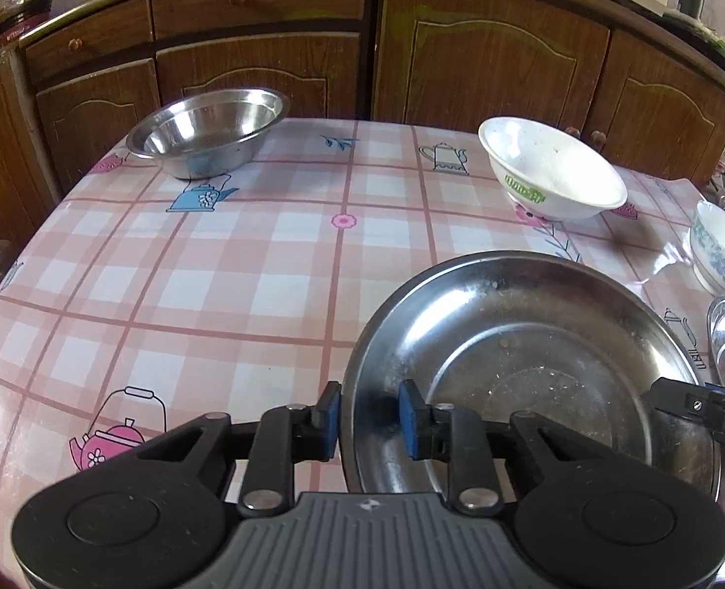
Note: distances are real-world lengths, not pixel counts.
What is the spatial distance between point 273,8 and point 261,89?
0.230 meters

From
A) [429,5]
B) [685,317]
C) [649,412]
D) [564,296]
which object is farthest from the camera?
[429,5]

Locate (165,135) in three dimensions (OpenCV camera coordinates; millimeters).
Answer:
(-207, -168, 320)

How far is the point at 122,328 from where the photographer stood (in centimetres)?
19.9

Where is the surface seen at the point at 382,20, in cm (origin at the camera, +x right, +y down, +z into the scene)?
(2.7, -40.8, 43.4)

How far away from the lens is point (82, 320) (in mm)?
199

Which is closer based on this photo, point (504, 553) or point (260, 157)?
point (504, 553)

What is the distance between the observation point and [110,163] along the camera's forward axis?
1.083ft

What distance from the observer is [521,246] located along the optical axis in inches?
10.64

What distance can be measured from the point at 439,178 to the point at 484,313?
177 millimetres

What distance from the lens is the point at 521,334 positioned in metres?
0.191

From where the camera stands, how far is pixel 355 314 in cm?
21.8

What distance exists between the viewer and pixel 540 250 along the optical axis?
268 millimetres

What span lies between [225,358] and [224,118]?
11.08 inches

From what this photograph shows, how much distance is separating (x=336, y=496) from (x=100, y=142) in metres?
0.829

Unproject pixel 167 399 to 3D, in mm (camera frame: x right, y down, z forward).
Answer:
(-106, 56, 173)

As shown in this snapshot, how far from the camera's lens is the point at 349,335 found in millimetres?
208

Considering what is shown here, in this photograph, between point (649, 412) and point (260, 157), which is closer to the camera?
point (649, 412)

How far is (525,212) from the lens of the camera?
0.991 ft

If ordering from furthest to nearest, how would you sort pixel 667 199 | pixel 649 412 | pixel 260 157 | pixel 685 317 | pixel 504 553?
pixel 667 199, pixel 260 157, pixel 685 317, pixel 649 412, pixel 504 553

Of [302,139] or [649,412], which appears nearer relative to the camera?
[649,412]

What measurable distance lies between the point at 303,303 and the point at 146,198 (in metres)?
0.204

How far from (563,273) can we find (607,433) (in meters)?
0.096
